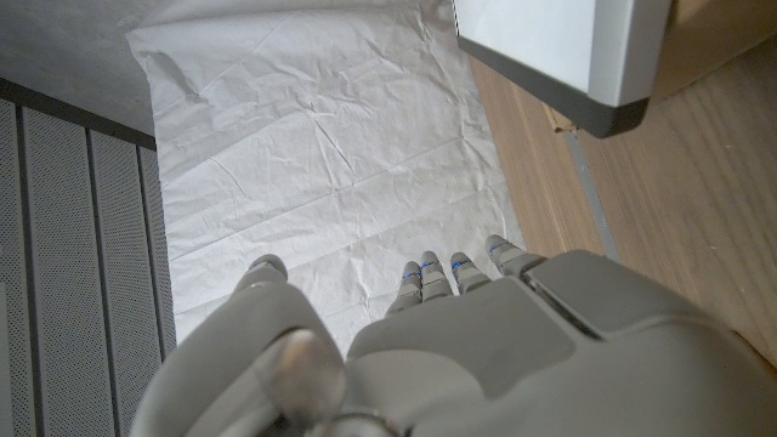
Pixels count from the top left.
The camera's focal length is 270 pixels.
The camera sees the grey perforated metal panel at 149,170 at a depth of 137.8 centimeters.
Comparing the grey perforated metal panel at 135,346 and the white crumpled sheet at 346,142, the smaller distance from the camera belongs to the white crumpled sheet.
